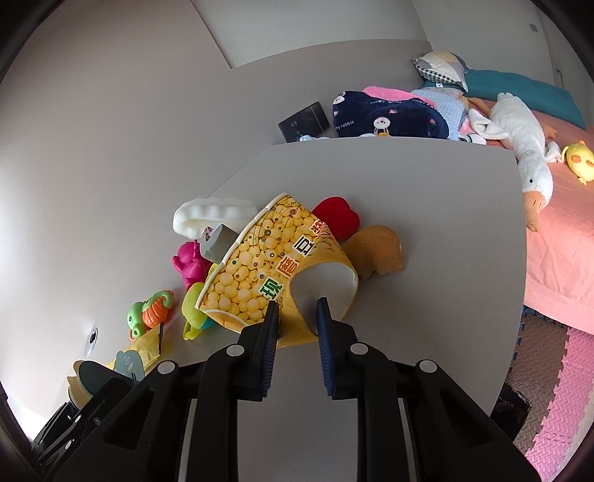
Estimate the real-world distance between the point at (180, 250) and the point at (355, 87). 0.80 m
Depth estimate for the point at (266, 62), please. 0.41 m
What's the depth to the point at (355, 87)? 0.65 m
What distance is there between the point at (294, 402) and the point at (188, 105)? 0.49 m
